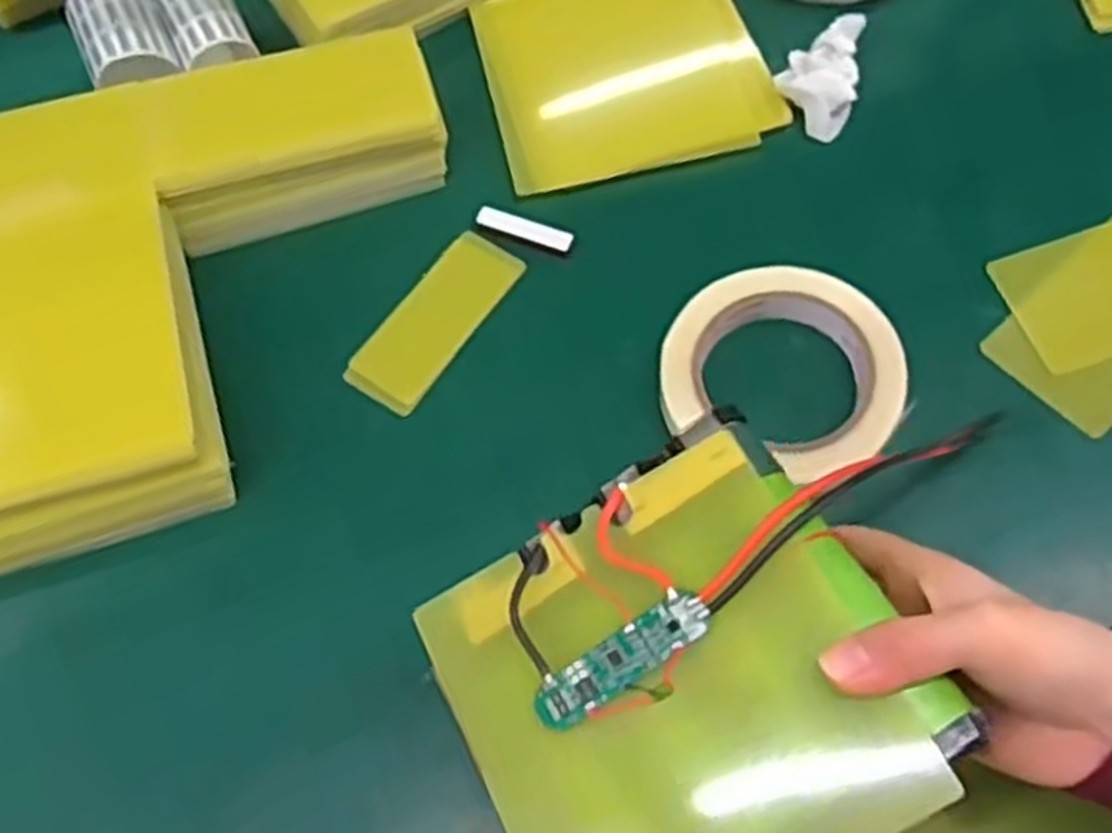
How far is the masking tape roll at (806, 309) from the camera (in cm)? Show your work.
Edge pixels: (659, 376), (908, 376)
True span ≈ 11.9 cm
Span in the image = 908 − 659 = 249 px
Focal length ≈ 1030 px
Distance from the camera = focal length × true span ÷ span in the image = 1030 × 11.9 ÷ 249 = 49.2 cm
